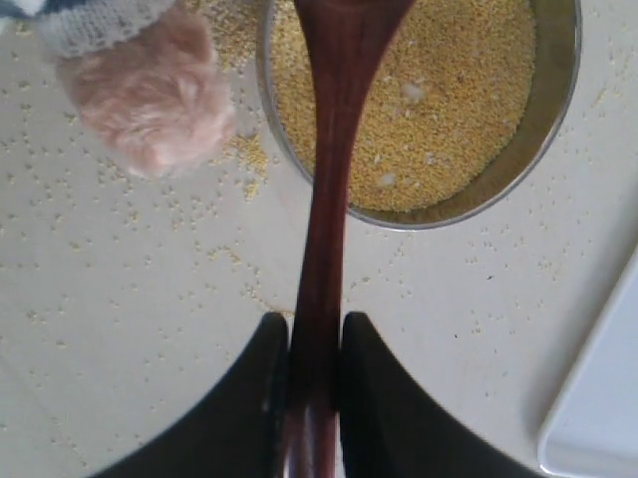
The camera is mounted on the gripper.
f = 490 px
[request] What is the distance between the camera and point (570,148)?
[reply] It's 0.303 meters away.
[request] From the camera's point of view, which is nearer: point (297,35) or the wooden spoon @ (334,149)?
[reply] The wooden spoon @ (334,149) is nearer.
[request] Find the distance between point (327,141) and the camera.
[reply] Estimated at 0.109 meters.
[request] Find the distance between point (147,80) and the camera.
[reply] I'd say 0.143 meters.
[request] What's the depth to point (628,129)?
[reply] About 0.311 meters.
[request] How far does the camera sit from point (281,199)?
[reply] It's roughly 0.261 meters from the lens.
